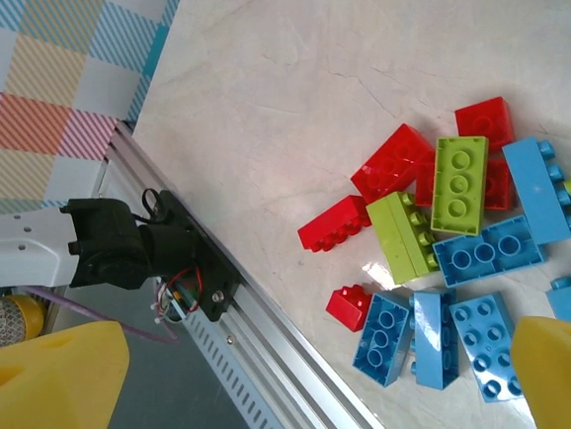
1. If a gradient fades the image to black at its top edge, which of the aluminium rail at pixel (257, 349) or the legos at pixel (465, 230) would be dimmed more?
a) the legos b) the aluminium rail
a
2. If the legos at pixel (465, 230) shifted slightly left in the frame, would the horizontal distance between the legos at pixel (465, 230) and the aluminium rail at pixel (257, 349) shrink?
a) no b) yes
b
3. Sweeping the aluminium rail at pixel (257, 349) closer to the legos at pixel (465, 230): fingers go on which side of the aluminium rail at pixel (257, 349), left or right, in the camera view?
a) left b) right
a
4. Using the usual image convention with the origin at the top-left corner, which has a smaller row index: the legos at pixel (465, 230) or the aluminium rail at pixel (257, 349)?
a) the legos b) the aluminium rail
a
